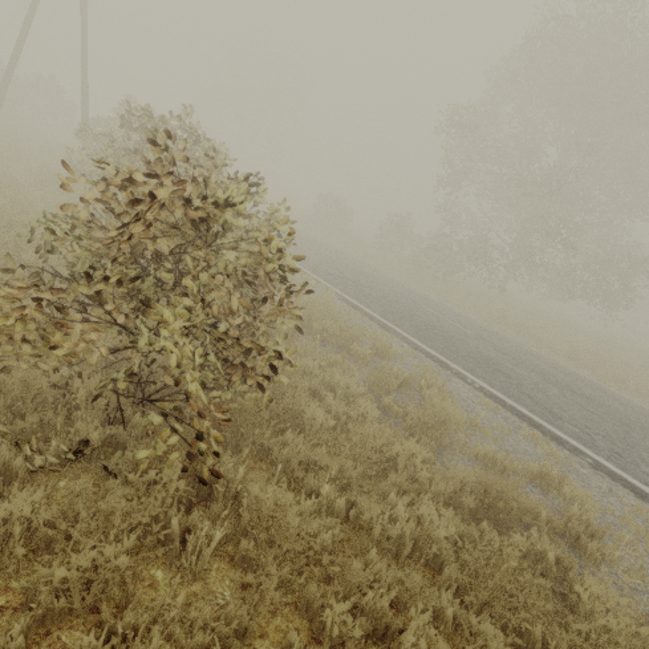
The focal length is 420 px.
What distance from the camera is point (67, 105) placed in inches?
1194

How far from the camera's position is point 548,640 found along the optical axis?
147 inches

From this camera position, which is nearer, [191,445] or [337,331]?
[191,445]

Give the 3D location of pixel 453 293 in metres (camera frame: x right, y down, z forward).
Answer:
(6.33, -1.55, 20.40)

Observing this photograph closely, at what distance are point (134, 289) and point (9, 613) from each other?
2.41 meters

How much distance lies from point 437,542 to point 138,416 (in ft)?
10.8

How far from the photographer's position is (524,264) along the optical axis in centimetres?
2188

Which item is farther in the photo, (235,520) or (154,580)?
(235,520)

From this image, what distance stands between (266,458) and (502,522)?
114 inches

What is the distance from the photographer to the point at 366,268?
1922 centimetres

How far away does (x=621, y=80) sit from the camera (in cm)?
1995

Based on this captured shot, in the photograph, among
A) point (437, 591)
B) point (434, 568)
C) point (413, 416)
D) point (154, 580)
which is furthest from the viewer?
point (413, 416)

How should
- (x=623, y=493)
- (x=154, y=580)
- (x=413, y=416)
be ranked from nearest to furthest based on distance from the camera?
(x=154, y=580)
(x=413, y=416)
(x=623, y=493)

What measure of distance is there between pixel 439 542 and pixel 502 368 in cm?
745

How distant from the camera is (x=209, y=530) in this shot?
3.56 meters

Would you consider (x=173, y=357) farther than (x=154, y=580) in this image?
No

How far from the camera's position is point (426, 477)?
16.8 ft

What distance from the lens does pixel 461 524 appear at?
5107 millimetres

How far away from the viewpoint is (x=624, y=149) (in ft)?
76.2

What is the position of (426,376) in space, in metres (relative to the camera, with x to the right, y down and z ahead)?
(1.96, 0.95, 8.10)

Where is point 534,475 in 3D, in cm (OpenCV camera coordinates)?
(312, 221, 640)

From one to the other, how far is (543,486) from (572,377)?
796 centimetres
